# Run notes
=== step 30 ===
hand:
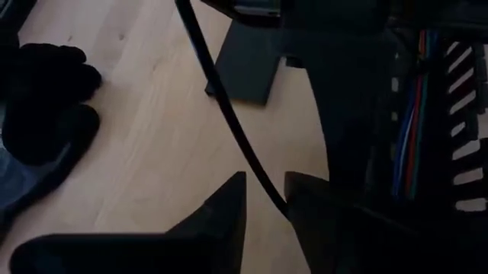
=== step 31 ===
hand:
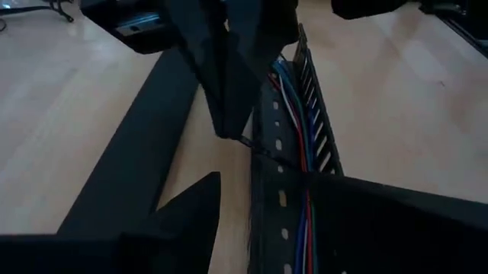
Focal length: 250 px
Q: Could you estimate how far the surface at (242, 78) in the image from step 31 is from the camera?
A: ~12.3 cm
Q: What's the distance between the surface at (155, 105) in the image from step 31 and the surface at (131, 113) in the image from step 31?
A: ~2.1 cm
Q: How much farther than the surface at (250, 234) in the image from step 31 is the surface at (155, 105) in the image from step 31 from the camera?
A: ~6.4 cm
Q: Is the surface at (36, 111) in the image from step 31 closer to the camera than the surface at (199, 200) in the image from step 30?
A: no
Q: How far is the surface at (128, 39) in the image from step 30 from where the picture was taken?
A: ~24.7 cm
